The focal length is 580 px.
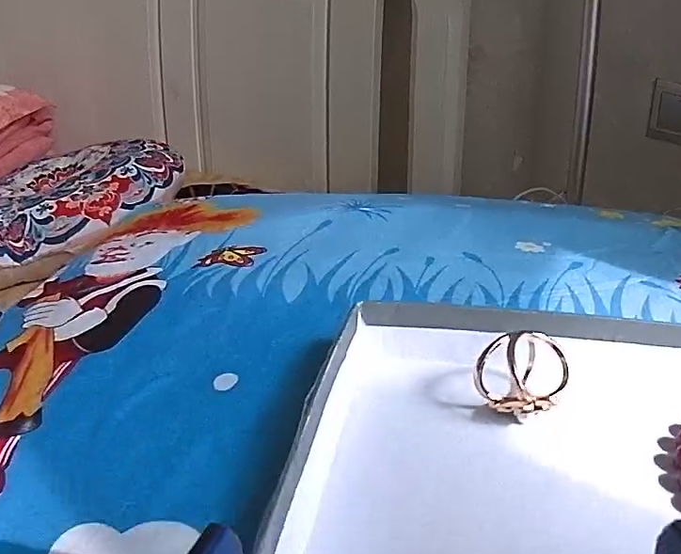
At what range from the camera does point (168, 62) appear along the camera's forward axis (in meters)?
0.940

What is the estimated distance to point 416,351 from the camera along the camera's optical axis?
274 millimetres

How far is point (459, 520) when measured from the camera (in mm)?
193

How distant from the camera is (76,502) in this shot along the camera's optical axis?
21.5cm

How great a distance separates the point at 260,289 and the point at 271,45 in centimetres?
61.7

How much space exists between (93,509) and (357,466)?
11.3 centimetres

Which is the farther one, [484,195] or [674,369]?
[484,195]

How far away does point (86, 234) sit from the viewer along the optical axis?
61.4 cm

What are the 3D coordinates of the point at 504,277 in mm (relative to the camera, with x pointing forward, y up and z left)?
(369, 1, -106)

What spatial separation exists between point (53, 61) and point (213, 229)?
2.911 ft

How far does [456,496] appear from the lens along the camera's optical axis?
0.665 feet

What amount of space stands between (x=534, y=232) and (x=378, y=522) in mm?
298

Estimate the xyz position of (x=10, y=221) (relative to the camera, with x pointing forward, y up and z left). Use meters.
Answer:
(0.626, 0.083, 0.403)

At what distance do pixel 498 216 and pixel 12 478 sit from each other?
1.260 ft

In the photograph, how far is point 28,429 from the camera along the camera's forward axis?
0.261m

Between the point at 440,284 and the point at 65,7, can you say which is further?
the point at 65,7

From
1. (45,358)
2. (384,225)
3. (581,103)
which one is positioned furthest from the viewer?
(581,103)

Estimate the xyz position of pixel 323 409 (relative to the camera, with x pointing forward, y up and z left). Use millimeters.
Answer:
(222, -51, 7)

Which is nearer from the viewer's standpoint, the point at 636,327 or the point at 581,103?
the point at 636,327

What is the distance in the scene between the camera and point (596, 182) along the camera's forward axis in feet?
2.578

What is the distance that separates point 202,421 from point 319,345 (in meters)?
0.078

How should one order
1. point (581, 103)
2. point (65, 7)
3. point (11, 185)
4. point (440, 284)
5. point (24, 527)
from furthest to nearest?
1. point (65, 7)
2. point (11, 185)
3. point (581, 103)
4. point (440, 284)
5. point (24, 527)

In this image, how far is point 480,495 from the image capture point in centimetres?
20.2
